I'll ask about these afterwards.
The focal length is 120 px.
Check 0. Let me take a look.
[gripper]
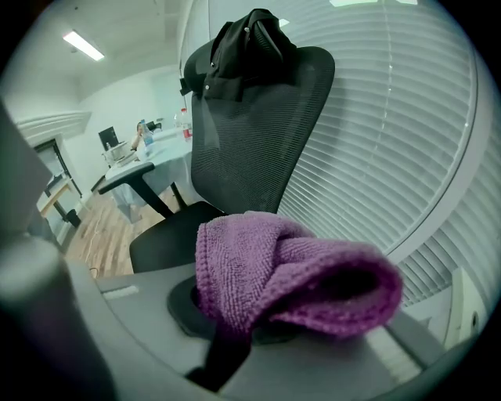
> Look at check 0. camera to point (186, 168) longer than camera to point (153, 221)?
No
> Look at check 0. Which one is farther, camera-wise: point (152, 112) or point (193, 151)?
Point (152, 112)
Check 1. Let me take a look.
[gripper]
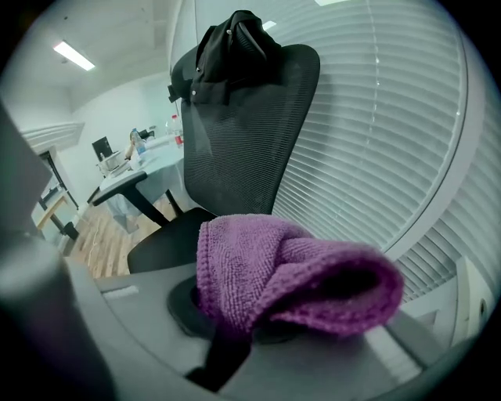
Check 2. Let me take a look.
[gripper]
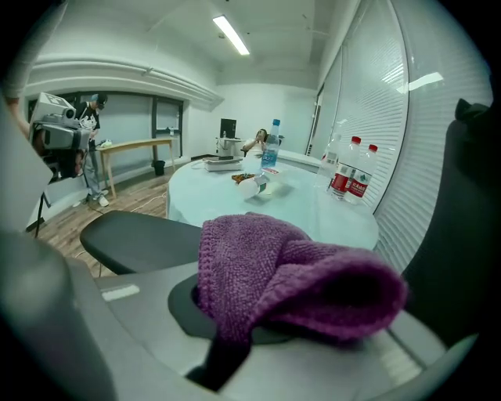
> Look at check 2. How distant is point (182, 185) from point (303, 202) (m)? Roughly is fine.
0.33 meters
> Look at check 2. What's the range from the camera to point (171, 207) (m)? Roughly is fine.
0.22 meters
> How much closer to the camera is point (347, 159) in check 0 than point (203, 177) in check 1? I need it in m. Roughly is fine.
0.21 meters
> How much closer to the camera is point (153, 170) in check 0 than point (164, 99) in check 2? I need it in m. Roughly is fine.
1.73 meters
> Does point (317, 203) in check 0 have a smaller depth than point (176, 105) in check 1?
Yes
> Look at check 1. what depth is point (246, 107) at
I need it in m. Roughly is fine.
0.25 meters
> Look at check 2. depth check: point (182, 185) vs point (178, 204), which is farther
Point (182, 185)
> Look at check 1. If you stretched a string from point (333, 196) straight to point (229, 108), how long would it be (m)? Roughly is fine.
0.36 meters
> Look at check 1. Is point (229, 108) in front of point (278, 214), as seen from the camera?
Yes
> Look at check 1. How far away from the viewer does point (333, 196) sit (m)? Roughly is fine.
0.27 meters
